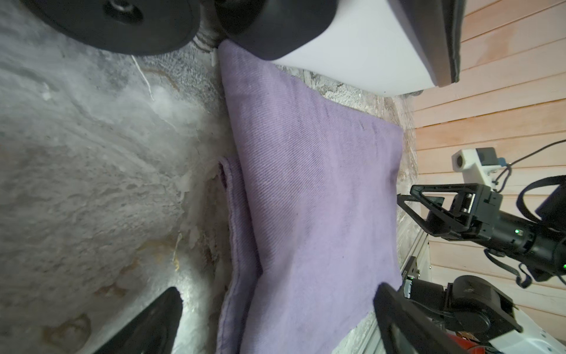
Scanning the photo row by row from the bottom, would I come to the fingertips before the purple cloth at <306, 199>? yes
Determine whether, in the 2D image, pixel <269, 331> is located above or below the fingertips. below
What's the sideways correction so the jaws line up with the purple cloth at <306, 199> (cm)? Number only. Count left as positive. -2.3
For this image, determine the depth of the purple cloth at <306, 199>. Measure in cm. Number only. 14.5
